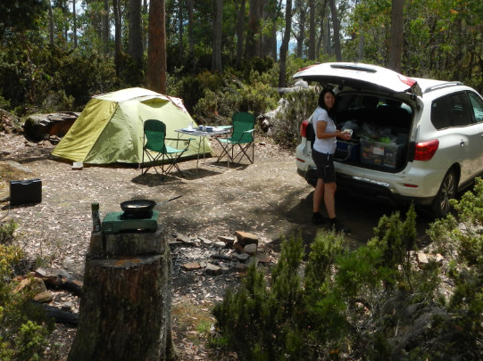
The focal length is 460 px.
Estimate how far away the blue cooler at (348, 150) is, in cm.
560.9
